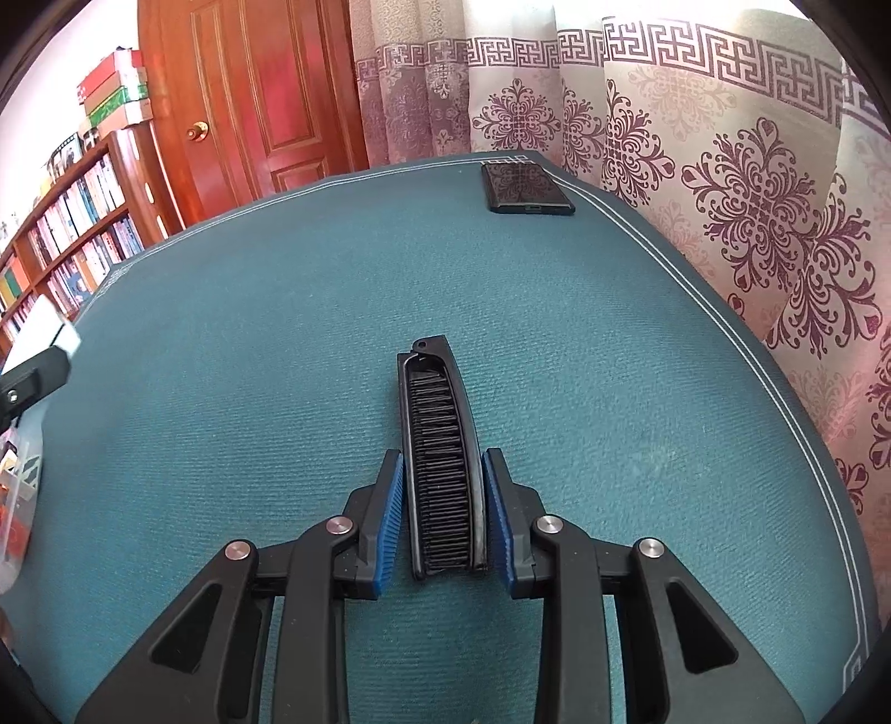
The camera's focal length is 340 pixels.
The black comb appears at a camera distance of 4.7 inches.
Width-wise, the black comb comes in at 1.0 inches.
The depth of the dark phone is 11.9 inches.
